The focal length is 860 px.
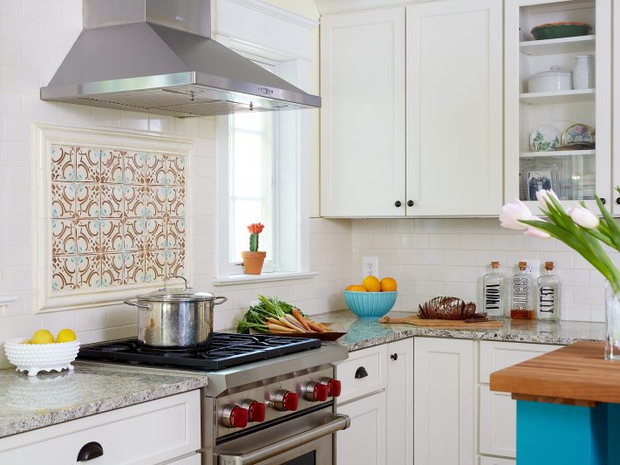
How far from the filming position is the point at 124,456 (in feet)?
7.43

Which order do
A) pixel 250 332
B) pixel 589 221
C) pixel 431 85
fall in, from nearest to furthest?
pixel 589 221, pixel 250 332, pixel 431 85

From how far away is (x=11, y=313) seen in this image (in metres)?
2.72

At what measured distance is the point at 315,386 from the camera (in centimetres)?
297

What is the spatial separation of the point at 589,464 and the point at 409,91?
8.48ft

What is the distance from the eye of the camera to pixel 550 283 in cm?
412

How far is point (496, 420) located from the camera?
145 inches

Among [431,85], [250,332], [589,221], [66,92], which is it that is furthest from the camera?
[431,85]

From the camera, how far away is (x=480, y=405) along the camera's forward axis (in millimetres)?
3724

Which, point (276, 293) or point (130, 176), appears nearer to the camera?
point (130, 176)

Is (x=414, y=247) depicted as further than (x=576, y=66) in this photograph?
Yes

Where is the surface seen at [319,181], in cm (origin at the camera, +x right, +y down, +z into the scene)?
(5, -26, 439)

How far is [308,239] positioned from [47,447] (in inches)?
92.0

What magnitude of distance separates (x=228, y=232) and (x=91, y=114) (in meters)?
0.97

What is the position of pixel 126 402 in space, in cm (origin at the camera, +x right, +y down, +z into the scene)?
(-48, 45, 226)

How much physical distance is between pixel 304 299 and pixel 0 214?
186 cm

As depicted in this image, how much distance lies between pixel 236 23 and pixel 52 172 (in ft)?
3.92

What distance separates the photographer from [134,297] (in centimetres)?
319

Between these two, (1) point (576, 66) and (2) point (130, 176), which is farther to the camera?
(1) point (576, 66)

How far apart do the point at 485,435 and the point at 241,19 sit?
2.07 metres

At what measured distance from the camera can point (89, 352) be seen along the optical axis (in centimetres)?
280

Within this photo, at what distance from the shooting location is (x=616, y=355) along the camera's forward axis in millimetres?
2095

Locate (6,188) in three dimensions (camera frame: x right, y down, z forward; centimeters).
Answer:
(-95, -14, 271)
